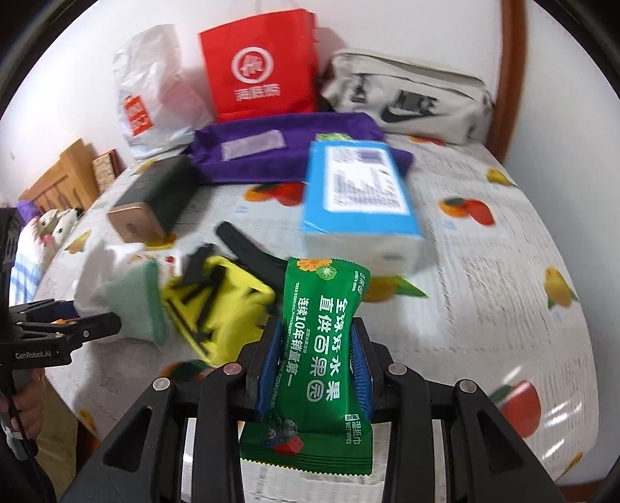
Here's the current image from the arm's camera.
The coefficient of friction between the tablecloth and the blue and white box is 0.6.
**Question:** How far is the green wipes pack near x=322, y=348 from where the picture was taken? Tell me briefly.
**Answer:** Looks like 10.6 cm.

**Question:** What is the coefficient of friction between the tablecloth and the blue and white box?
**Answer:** 0.6

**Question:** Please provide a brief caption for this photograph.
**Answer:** Robotic gripper holding a packet above a cluttered table

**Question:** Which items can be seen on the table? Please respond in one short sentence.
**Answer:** The table holds a red bag, a white plastic bag, a pale bag with a Nike logo, a purple item, a blue and white box, a dark box-like object, a yellow and black item, and some white and pale green items.

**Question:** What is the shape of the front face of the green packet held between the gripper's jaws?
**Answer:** Roughly rectangular

**Question:** What's farther from the viewpoint: the spot near x=357, y=197 or pixel x=269, y=239? Tell me briefly.
**Answer:** My answer is pixel x=269, y=239.

